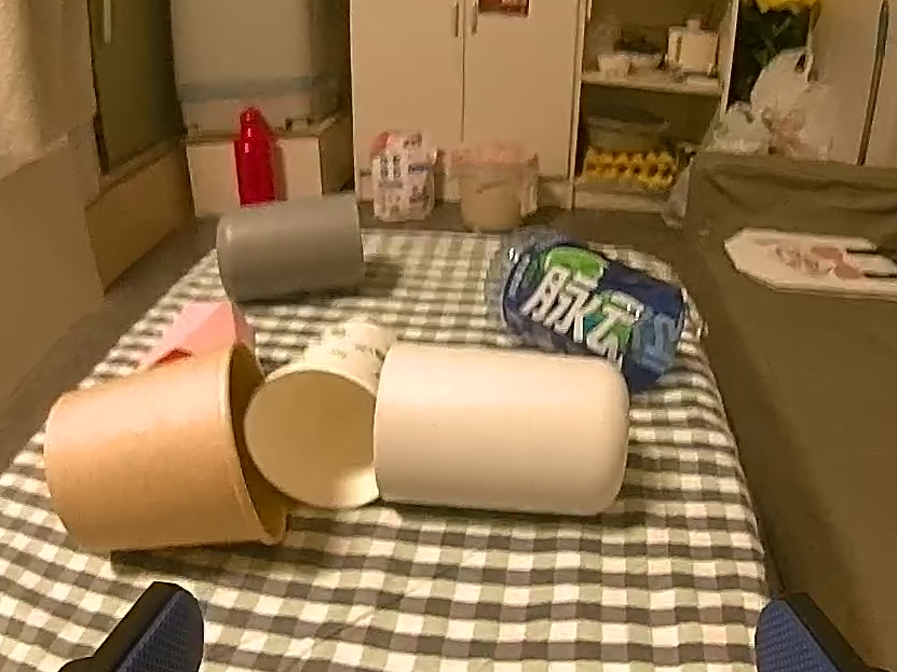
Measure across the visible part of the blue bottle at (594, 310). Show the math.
Actual size ≈ 11.1 cm
Opposite edges: (504, 270), (678, 349)
Size in pixels = sqrt((678 - 504)^2 + (349 - 270)^2) = 191 px
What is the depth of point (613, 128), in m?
1.956
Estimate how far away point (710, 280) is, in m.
1.014
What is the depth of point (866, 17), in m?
1.406
